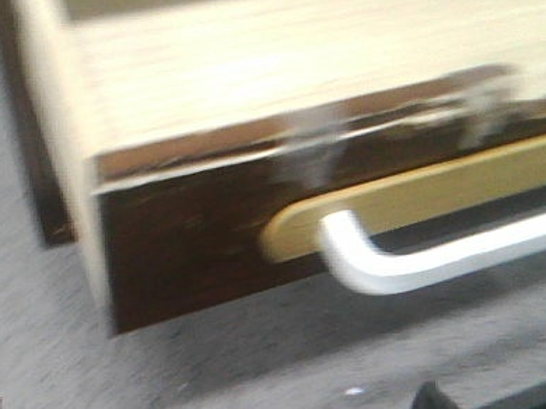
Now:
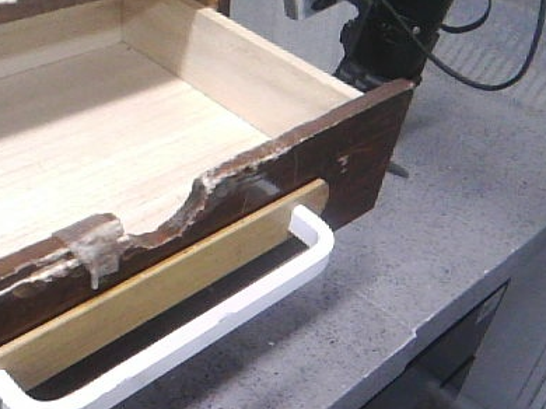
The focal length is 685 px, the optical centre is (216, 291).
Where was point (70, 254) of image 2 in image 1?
[457, 102]
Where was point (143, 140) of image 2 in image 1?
[500, 4]
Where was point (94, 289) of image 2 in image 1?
[459, 150]
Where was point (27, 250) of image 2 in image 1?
[413, 87]
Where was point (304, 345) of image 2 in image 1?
out of view
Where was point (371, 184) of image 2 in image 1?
out of view
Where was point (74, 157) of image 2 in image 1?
[420, 9]
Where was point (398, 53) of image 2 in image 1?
out of view
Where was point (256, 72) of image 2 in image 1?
out of view
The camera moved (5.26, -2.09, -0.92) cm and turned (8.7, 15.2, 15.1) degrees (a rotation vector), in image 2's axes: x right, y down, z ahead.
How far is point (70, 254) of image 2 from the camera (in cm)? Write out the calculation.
In image 1: (457, 102)
Lens distortion: small
Corrected for the turn = (457, 102) rotated by (-8.7, -15.2, -15.1) degrees = (224, 187)
Parallax in x = 224 - 70 = 154 px
Pixels from centre = 224 - 216 = 8 px
Depth = (focal length * move right - pixels from centre * move ahead) / parallax = (685 * 5.26 - 8 * (-0.92)) / 154 = (3603.1 - (-7.36)) / 154 = 3610.46 / 154 = 23.4 cm
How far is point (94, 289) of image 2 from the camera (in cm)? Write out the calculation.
In image 1: (459, 150)
Lens distortion: small
Corrected for the turn = (459, 150) rotated by (-8.7, -15.2, -15.1) degrees = (238, 229)
Parallax in x = 238 - 94 = 144 px
Pixels from centre = 238 - 216 = 22 px
Depth = (focal length * move right - pixels from centre * move ahead) / parallax = (685 * 5.26 - 22 * (-0.92)) / 144 = (3603.1 - (-20.24)) / 144 = 3623.34 / 144 = 25.2 cm
